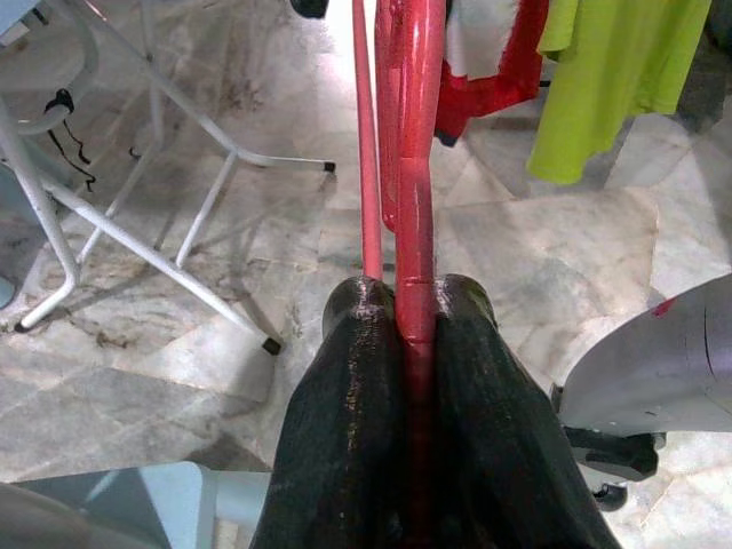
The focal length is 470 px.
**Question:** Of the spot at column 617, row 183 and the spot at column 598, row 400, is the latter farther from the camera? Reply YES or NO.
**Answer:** NO.

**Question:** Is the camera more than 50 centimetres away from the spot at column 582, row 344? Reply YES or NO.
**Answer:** YES.

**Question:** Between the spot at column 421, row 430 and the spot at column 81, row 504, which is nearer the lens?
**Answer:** The spot at column 421, row 430.

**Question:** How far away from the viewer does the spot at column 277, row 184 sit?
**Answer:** 112.8 centimetres.

